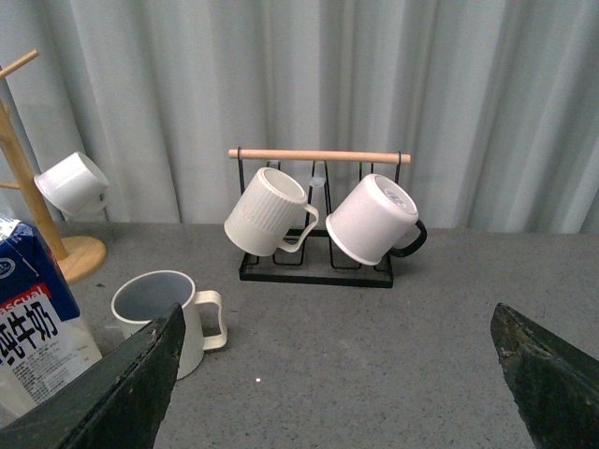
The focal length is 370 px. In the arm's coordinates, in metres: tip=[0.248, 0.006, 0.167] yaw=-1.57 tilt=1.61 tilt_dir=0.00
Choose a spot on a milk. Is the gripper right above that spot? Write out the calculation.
Milk: at (37, 327)
Spot straight below the gripper: below the picture
Error right in the picture ≈ -0.233 m
Error up in the picture ≈ 0.158 m
Picture right, in the arm's axes = (cos(yaw), sin(yaw)) = (cos(-1.57), sin(-1.57)) = (0.001, -1.000)
Picture up, in the arm's axes = (-sin(yaw), cos(yaw)) = (1.000, 0.001)
Move = error right × picture right + error up × picture up = -0.233 × (0.001, -1.000) + 0.158 × (1.000, 0.001) = (0.158, 0.233) m
New position = tip + move = (0.248, 0.006) + (0.158, 0.233) = (0.406, 0.239) m
Distance to move = √(0.158² + 0.233²) = 0.282 m
Lined up (within 0.02 m)? 0.282 ≥ 0.02, so no
